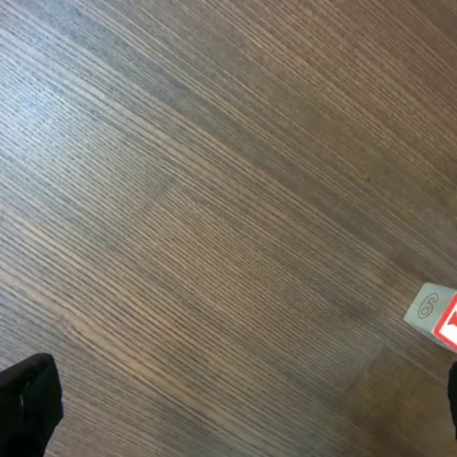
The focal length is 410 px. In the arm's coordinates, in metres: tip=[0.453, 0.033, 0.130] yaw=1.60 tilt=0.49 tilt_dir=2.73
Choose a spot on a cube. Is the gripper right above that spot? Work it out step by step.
Cube: at (448, 317)
Where the gripper would land: (205, 285)
Gap right in the picture ≈ 0.136 m
Gap up in the picture ≈ -0.019 m
Picture right, in the arm's axes = (cos(yaw), sin(yaw)) = (cos(1.60), sin(1.60)) = (-0.029, 1.000)
Picture up, in the arm's axes = (-sin(yaw), cos(yaw)) = (-1.000, -0.029)
Move = gap right × picture right + gap up × picture up = 0.136 × (-0.029, 1.000) + (-0.019) × (-1.000, -0.029) = (0.015, 0.137) m
New position = tip + move = (0.453, 0.033) + (0.015, 0.137) = (0.468, 0.170) m
Length of the move = √(0.015² + 0.137²) = 0.138 m
Lined up (within 0.02 m)? 0.138 ≥ 0.02, so no
